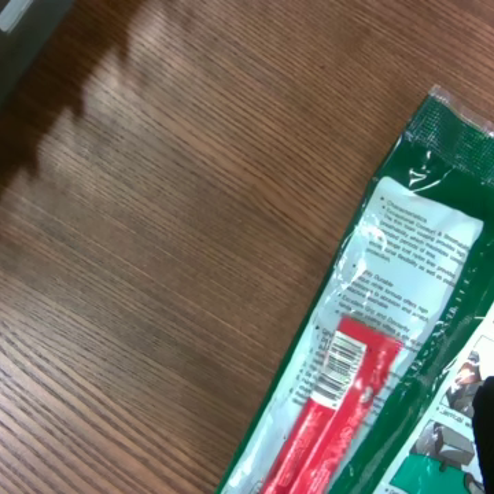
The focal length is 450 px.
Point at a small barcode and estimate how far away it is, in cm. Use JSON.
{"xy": [340, 368], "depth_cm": 19.6}
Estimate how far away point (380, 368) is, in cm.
20.3
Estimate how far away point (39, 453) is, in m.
0.226
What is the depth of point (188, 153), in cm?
21.8
